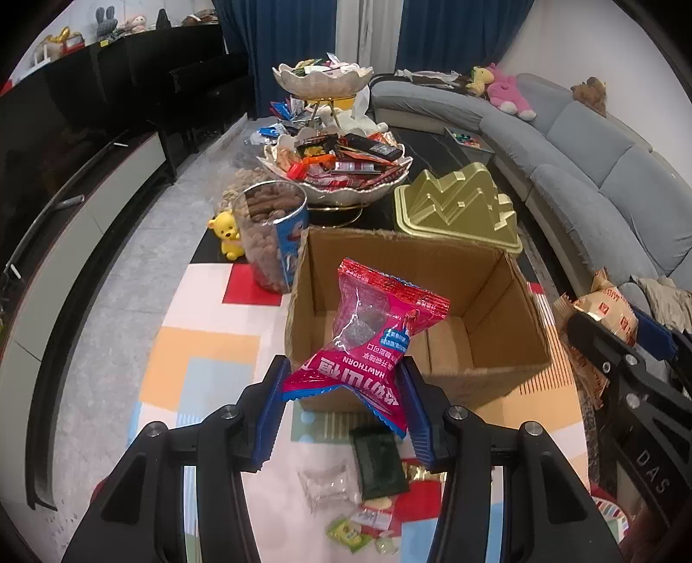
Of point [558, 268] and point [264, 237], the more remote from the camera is point [558, 268].
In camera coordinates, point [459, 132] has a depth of 1.457m.
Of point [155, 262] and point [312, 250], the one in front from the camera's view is point [312, 250].
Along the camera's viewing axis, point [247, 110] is 1.944m out.
